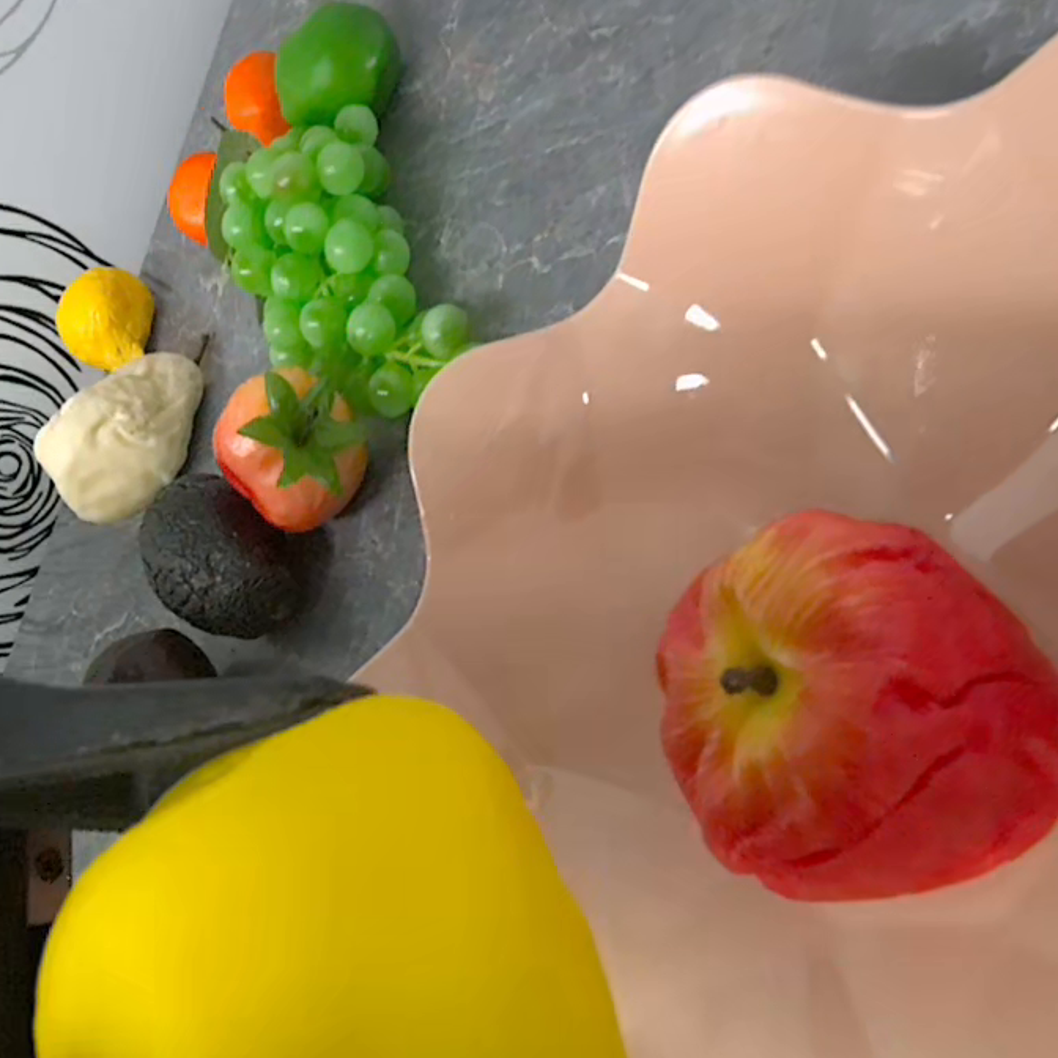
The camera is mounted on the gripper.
[request] Pushing the red apple from its right side in the image, would it travel toward the edge or the middle of the photo?
[reply] the middle
[request] To spot the red apple near the end of an edge-to-edge sweep of the photo, should the sweep begin at the left or right edge?
[reply] left
